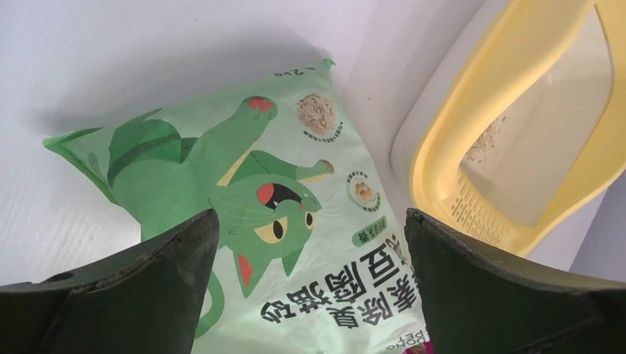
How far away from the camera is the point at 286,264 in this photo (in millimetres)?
236

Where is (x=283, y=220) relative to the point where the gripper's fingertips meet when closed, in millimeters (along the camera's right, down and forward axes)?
(-21, 14, 86)

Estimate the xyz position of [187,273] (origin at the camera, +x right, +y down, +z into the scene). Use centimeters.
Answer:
(-4.5, 3.3, 11.1)

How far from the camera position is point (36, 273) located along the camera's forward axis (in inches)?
10.71

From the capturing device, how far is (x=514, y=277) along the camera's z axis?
7.0 centimetres

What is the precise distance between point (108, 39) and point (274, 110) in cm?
15.0

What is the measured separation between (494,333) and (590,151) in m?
0.521

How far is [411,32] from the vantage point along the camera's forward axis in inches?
15.30

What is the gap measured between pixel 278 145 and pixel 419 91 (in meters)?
0.252

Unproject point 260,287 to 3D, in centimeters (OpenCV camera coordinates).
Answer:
(-4.1, 8.4, 24.1)

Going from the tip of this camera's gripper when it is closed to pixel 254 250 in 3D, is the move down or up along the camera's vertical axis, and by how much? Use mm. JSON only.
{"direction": "down", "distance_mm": 36}

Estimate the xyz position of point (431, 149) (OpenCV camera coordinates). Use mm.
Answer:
(122, -30, 331)

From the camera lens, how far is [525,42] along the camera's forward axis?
0.313 metres

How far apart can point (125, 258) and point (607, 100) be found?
0.615 meters

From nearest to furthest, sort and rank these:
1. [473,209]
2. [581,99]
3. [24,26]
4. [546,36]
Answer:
[24,26], [546,36], [473,209], [581,99]

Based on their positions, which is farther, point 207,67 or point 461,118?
point 461,118

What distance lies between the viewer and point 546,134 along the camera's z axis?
51.0 centimetres

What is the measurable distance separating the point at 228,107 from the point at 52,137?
0.446 feet

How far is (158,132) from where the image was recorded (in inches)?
9.18

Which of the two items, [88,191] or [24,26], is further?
[88,191]

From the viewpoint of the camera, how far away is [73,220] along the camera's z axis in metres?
0.276

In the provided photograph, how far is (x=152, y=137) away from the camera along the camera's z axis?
0.232 m

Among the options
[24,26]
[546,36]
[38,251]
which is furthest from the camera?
[546,36]

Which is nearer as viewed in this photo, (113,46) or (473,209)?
(113,46)

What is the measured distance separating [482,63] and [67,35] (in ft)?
1.250

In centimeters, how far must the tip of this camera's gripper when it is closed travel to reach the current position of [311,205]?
9.0

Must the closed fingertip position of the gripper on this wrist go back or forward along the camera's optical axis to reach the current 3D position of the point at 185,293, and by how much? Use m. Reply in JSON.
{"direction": "back", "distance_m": 0.039}
